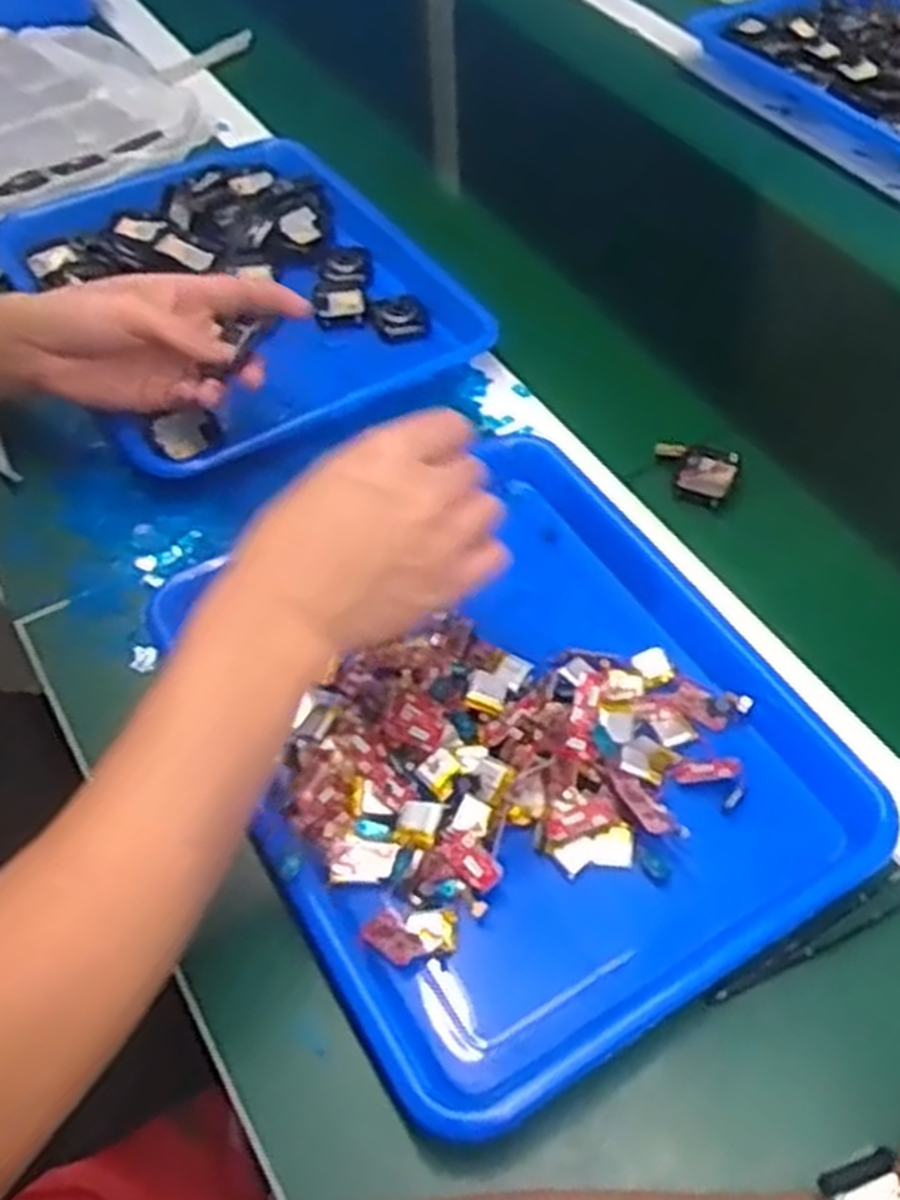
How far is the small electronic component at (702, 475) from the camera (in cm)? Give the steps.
Endpoints: (653, 452), (740, 473)
Real size ≈ 5.6 cm
Apparent size = sqrt((740 - 653)^2 + (473 - 452)^2) = 89 px
Focal length ≈ 1120 px
Depth = focal length * real size / apparent size = 1120 * 5.6 / 89 = 70.5 cm
